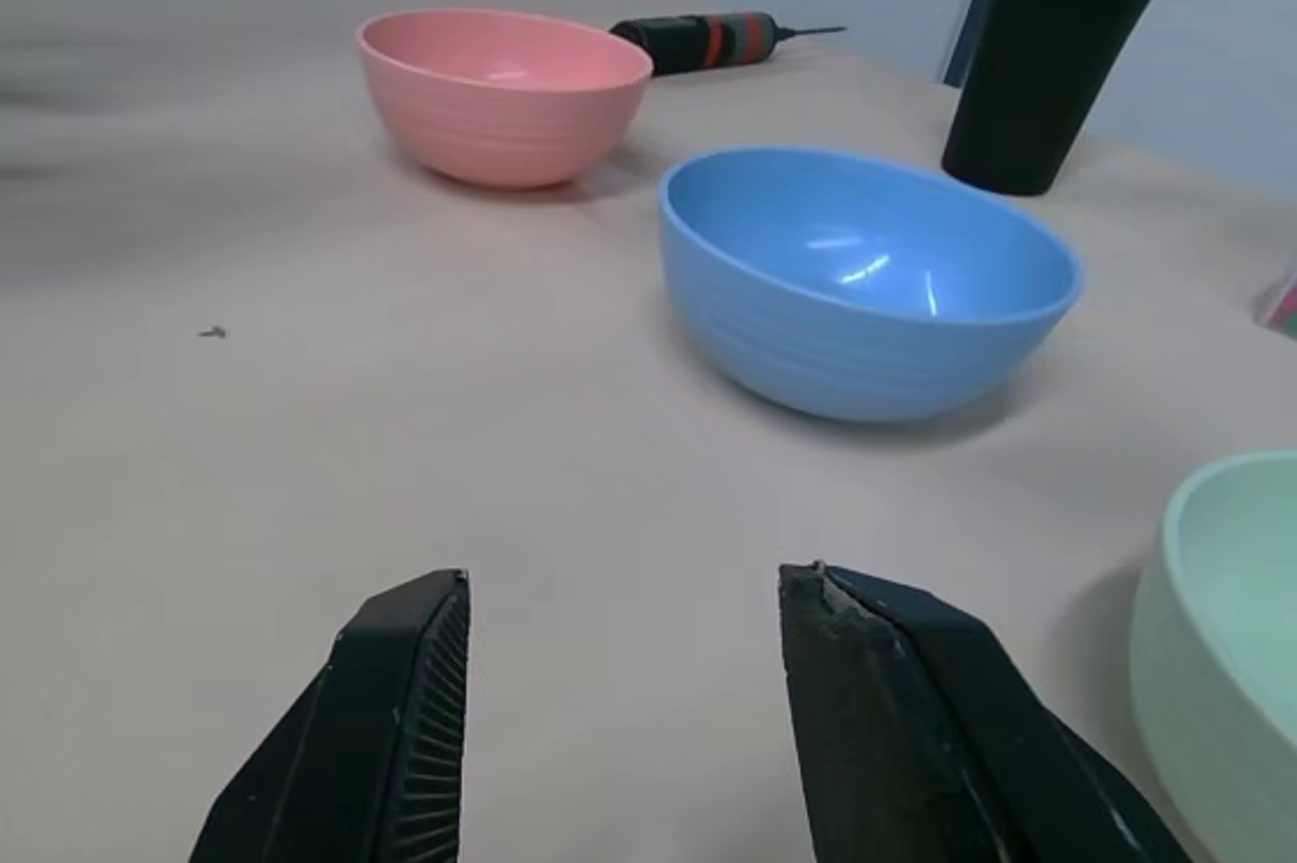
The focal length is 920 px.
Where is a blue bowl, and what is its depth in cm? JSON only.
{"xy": [866, 277], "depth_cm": 33.4}
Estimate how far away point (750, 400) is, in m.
0.295
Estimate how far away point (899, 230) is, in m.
0.329
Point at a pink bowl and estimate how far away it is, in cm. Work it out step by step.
Position in the image: (520, 131)
Endpoints: (374, 98), (641, 98)
Apparent size = 641 − 374 = 267 px
Actual size ≈ 11.0 cm
Distance from the camera = focal length × actual size ÷ apparent size = 920 × 11.0 ÷ 267 = 37.9 cm
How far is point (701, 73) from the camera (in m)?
0.607
